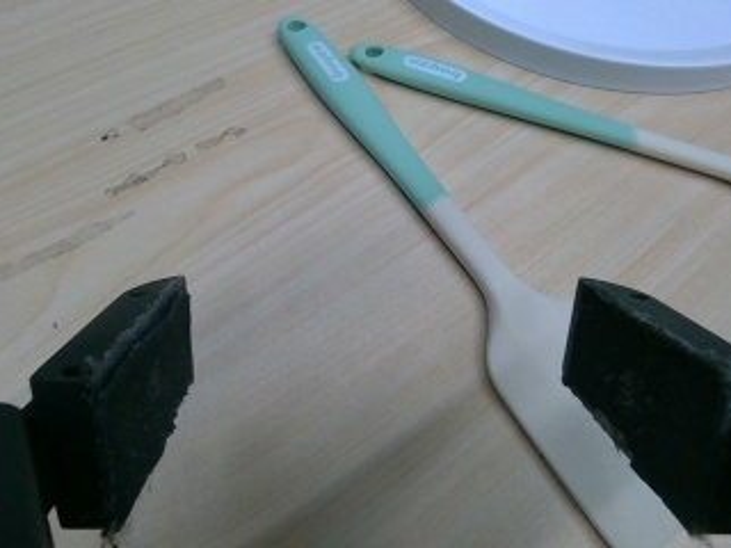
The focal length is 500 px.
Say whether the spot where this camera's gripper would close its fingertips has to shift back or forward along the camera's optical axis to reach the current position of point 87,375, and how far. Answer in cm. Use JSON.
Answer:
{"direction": "back", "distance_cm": 5.2}

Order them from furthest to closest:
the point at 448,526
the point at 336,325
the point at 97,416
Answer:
the point at 336,325 → the point at 448,526 → the point at 97,416

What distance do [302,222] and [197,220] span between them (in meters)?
0.034

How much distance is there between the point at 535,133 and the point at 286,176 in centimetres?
9.2

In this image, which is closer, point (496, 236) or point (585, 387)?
point (585, 387)

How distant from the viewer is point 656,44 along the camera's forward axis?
200mm

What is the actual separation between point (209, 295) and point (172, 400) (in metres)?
0.063

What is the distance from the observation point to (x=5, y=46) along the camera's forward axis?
0.621 ft

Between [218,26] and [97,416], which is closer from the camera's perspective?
[97,416]

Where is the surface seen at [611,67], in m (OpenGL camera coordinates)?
(0.093, 0.079, -0.193)

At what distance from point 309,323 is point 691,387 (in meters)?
0.094

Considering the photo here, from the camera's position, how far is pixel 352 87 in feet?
0.592

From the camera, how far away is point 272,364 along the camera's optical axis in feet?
0.445

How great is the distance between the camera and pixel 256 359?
13.6 centimetres

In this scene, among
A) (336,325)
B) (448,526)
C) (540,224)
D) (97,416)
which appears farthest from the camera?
(540,224)

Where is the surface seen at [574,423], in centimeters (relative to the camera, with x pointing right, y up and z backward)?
(5.5, -4.0, -13.4)

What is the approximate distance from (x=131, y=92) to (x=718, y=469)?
20.0 centimetres

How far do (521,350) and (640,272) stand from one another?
0.164 ft

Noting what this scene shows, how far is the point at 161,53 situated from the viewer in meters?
0.193

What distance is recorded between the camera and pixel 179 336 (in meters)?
0.087

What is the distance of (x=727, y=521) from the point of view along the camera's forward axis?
0.069 meters

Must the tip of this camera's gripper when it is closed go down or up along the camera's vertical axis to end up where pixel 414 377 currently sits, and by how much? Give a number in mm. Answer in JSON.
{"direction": "down", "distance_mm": 21}

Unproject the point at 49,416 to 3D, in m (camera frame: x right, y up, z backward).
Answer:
(-0.041, -0.019, -0.062)

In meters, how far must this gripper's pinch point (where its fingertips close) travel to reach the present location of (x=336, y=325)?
0.032

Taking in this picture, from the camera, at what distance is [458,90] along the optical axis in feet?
0.608

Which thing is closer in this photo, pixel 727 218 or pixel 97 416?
pixel 97 416

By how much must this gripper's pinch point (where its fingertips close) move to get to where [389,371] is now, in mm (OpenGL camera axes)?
(4, -19, -24)
